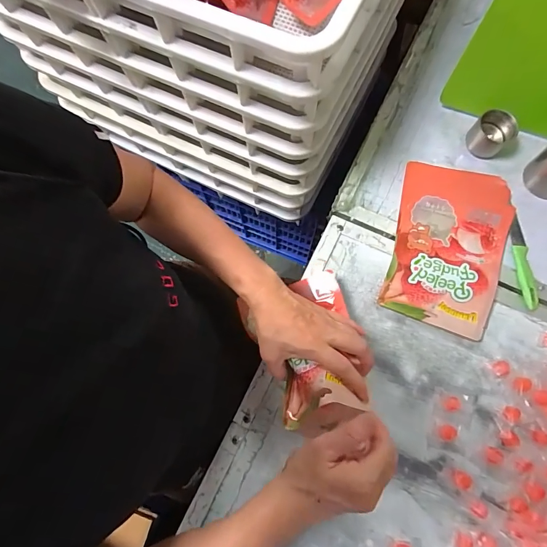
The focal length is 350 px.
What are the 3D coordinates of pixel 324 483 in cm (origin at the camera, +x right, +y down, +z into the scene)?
(4.7, 19.0, 31.8)

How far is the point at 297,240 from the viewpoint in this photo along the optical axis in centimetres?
108.0

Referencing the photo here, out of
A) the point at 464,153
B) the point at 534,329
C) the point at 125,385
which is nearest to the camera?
the point at 125,385

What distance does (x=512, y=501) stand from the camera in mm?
467

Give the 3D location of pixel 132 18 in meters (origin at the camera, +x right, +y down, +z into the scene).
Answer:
(-0.183, -0.330, 0.455)

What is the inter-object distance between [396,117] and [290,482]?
60.3 centimetres

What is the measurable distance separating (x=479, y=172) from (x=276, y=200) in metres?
0.367

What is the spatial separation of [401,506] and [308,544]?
0.133 metres

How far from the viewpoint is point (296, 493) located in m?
0.331

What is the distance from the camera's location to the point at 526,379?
0.506 m

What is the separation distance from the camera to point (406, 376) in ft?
1.681

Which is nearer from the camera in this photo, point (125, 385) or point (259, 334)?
point (125, 385)

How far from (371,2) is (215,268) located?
14.92 inches

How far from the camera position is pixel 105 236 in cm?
28.7

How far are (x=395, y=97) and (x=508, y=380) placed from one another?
20.38 inches

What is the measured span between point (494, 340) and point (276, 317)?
353 mm

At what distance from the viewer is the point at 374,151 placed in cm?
61.0

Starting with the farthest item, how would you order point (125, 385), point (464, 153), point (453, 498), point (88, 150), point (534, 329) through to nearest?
1. point (464, 153)
2. point (534, 329)
3. point (453, 498)
4. point (88, 150)
5. point (125, 385)

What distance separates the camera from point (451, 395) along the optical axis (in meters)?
0.500

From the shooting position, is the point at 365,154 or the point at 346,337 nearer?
the point at 346,337

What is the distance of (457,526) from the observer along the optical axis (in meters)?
0.457

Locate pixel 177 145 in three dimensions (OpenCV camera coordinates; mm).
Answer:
(-191, -254, 700)

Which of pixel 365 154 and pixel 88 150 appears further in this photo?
pixel 365 154
